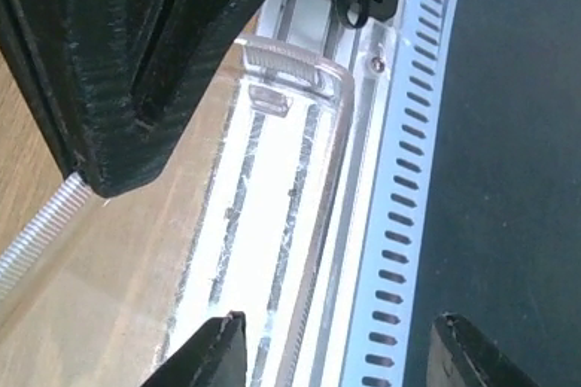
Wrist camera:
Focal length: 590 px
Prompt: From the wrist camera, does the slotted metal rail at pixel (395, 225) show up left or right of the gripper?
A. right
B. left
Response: A

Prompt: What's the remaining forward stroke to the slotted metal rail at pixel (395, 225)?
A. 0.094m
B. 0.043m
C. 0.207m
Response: C

